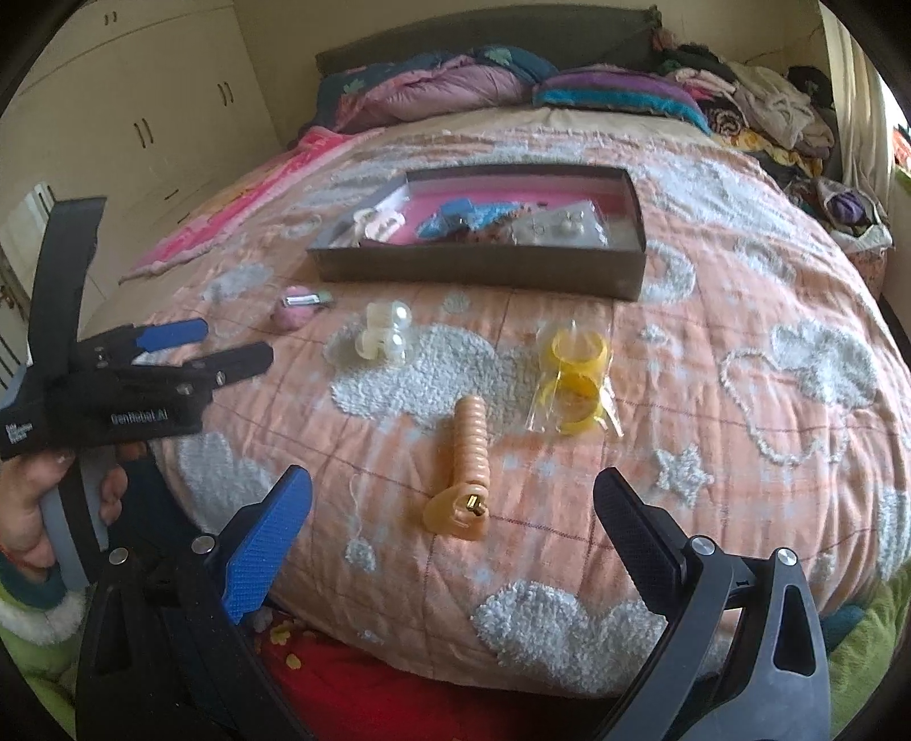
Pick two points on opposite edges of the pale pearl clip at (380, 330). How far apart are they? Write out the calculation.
Physical size ~ 3.1 cm
Endpoints: (360, 328), (405, 334)
Apparent size = sqrt((405 - 360)**2 + (334 - 328)**2) = 45 px
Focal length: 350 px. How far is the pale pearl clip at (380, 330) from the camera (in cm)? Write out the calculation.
Depth = focal length * physical size / apparent size = 350 * 3.1 / 45 = 24.1 cm
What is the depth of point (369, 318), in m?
0.233
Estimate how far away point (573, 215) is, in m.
0.232
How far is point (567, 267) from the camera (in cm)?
22.8
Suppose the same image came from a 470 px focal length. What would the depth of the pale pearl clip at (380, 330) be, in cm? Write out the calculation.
Depth = focal length * physical size / apparent size = 470 * 3.1 / 45 = 32.4 cm
